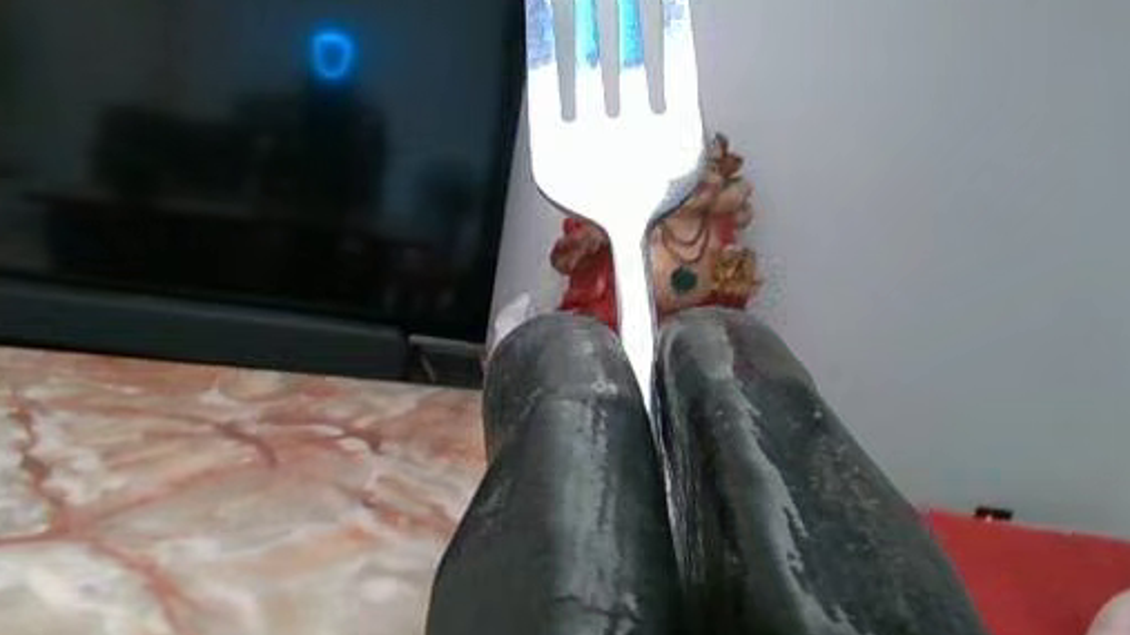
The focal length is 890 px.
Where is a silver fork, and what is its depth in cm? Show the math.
Pixel: (618, 170)
Endpoints: (532, 142), (703, 131)
Apparent span = √((703 - 532)² + (142 - 131)²) = 171 px
Physical span ≈ 2.3 cm
Depth = focal length · physical span / apparent span = 890 · 2.3 / 171 = 12.0 cm
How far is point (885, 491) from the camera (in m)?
0.07
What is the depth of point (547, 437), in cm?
7.3
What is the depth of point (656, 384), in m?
0.09
